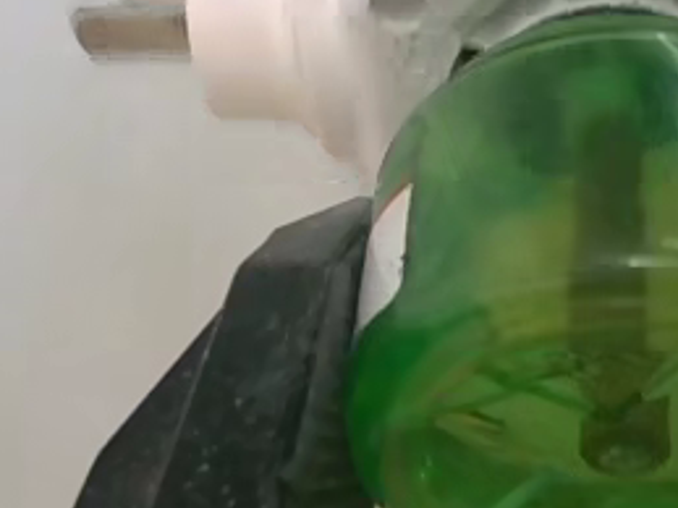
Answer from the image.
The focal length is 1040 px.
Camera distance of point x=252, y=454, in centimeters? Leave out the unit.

6.5

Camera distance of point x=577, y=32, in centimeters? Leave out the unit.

8.1

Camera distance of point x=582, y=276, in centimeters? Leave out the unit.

6.3

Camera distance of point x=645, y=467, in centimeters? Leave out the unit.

7.5

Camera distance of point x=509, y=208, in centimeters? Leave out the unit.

7.1

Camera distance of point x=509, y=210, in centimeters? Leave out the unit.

7.1

